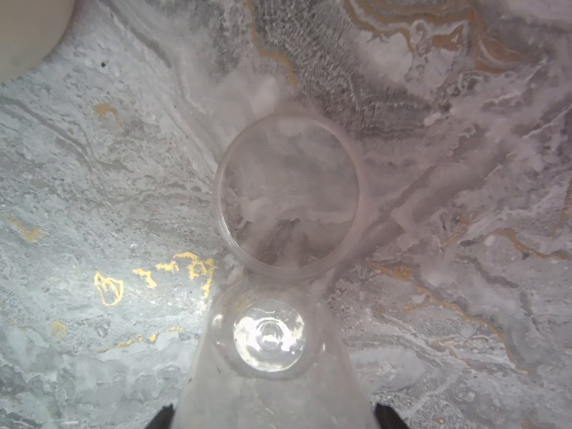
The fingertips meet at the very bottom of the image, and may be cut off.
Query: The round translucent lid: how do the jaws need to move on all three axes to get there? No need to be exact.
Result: Estimate: 1 cm right, 5 cm up and 7 cm forward.
